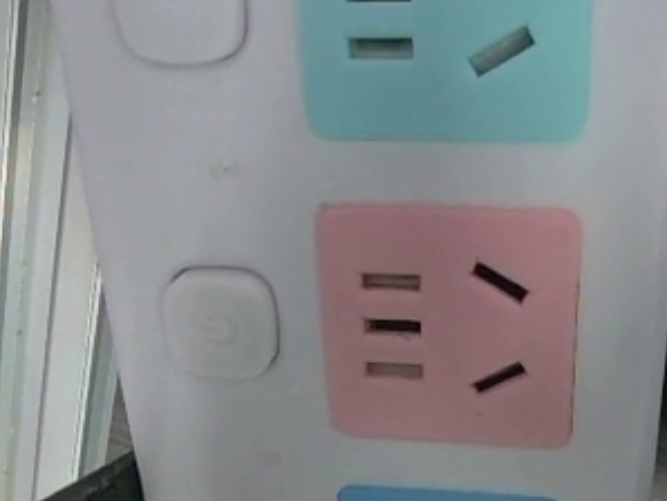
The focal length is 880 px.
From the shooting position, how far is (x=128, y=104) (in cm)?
11.6

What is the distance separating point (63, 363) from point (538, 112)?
0.370ft

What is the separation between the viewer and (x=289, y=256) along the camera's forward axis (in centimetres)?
11.7

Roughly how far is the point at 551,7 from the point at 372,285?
41 millimetres

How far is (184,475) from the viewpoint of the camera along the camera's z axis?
0.435 feet

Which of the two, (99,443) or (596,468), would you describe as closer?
(596,468)

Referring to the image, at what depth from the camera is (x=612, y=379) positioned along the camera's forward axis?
0.363 feet

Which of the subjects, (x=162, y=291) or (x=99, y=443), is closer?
(x=162, y=291)

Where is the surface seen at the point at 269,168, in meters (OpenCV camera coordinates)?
(-0.008, -0.010, 0.114)

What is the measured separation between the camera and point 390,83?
10.7cm

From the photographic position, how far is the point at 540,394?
0.11m

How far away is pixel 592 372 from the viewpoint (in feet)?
0.36

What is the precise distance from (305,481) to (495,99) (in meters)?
0.06

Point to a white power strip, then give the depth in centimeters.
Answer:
[404,153], 10.9 centimeters

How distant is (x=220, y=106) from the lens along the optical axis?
0.11 metres

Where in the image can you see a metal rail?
(34, 334)

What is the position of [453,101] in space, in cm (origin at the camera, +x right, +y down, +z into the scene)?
(1.4, -1.7, 10.5)

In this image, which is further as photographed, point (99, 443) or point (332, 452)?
point (99, 443)
